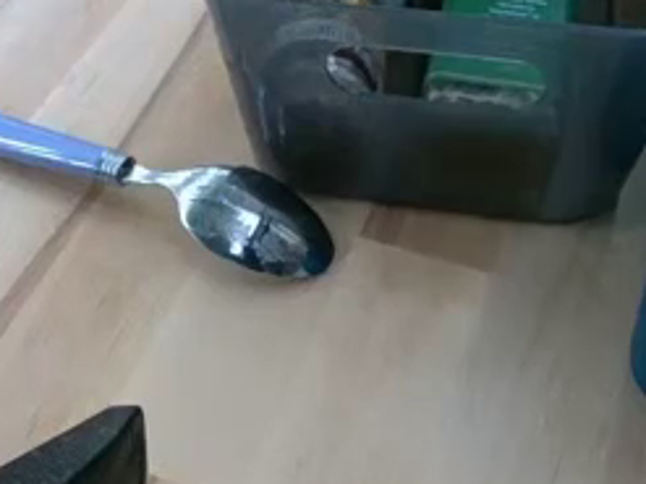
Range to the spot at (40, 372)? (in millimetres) 247 millimetres.
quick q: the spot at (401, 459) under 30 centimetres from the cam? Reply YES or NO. YES.
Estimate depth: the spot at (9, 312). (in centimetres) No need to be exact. 26 centimetres.
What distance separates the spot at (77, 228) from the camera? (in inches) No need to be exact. 11 inches.
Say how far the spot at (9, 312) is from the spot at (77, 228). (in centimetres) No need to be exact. 4 centimetres.
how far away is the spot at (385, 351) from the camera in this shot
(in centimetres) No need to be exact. 25 centimetres.
